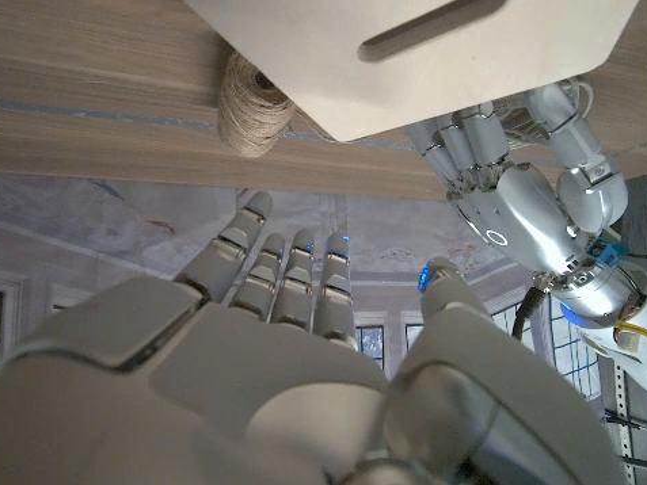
**Estimate how far from the lens point (x=187, y=119) is.**
414 mm

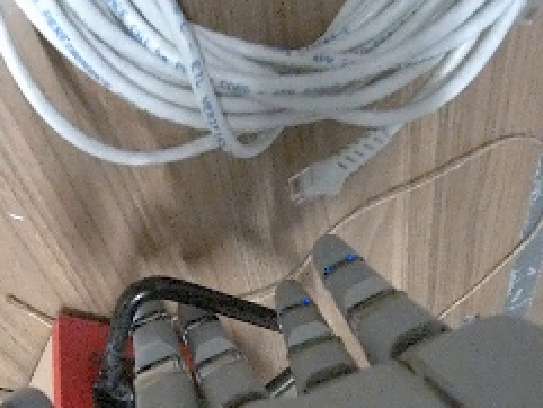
**Estimate how far from the lens point (x=521, y=240) is.**
308 mm

